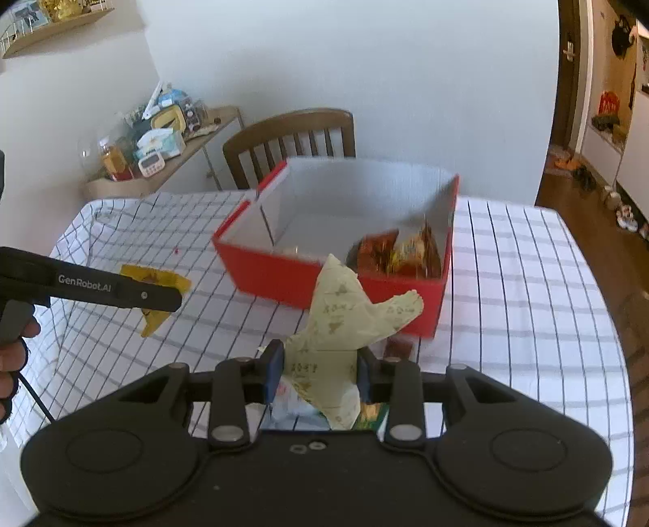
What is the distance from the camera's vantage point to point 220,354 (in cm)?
36.7

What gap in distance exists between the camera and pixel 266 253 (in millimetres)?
319

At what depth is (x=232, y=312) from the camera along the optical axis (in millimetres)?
411

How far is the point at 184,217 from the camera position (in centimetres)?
61.3

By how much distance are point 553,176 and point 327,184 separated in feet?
7.787

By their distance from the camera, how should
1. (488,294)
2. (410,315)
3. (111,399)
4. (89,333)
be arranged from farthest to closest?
(89,333) → (488,294) → (410,315) → (111,399)

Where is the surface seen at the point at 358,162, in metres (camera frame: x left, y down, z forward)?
(-0.061, -0.170, 0.427)

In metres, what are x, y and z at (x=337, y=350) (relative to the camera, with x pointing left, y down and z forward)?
(-0.008, 0.031, 0.123)

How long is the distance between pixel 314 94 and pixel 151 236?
2.646 ft

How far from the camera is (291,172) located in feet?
1.577

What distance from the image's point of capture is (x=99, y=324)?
0.438 m

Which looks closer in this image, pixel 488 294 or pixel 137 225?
pixel 488 294

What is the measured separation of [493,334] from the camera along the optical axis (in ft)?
1.041

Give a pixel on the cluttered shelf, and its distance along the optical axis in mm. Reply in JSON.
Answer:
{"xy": [162, 162], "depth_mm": 783}

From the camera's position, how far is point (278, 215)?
0.483m

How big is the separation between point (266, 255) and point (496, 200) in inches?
47.68

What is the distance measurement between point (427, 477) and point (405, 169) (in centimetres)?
42.0

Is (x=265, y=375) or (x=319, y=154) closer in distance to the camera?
(x=265, y=375)
